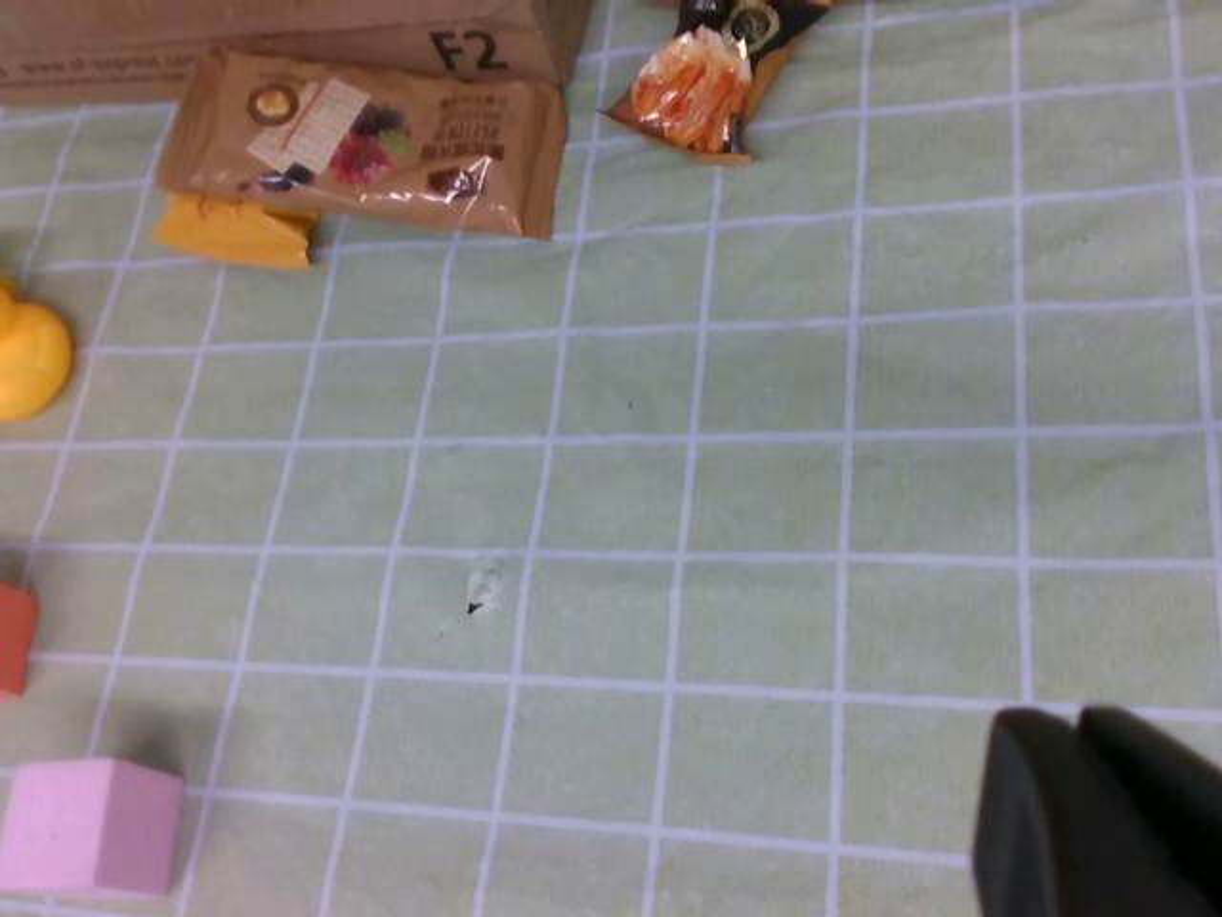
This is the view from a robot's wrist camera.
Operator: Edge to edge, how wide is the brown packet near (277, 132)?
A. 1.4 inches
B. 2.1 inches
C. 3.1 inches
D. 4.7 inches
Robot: B
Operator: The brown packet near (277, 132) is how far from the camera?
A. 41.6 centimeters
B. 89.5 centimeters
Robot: A
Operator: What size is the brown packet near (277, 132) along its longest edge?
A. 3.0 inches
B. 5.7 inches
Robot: B
